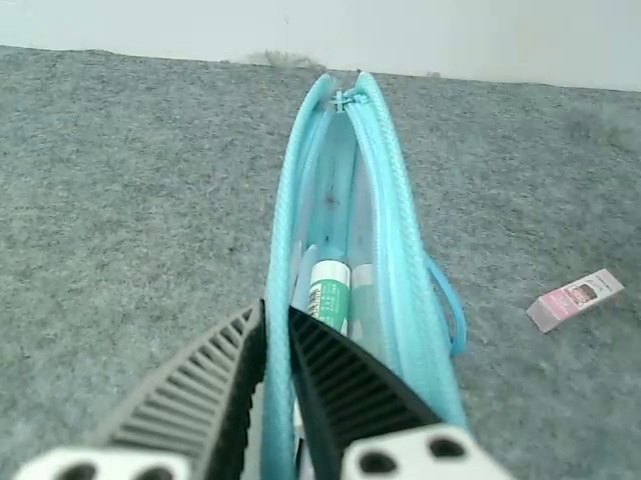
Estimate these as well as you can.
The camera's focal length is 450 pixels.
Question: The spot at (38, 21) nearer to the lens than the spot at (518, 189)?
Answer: no

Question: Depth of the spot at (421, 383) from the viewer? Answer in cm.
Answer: I'd say 12 cm.

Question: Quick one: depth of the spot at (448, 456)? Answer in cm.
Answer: The spot at (448, 456) sits about 8 cm away.

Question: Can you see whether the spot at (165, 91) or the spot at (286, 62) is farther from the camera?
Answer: The spot at (286, 62) is the farther one.

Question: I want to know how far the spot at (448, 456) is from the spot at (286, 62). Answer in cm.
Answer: Around 58 cm.

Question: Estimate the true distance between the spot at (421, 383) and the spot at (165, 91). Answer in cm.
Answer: They're about 48 cm apart.

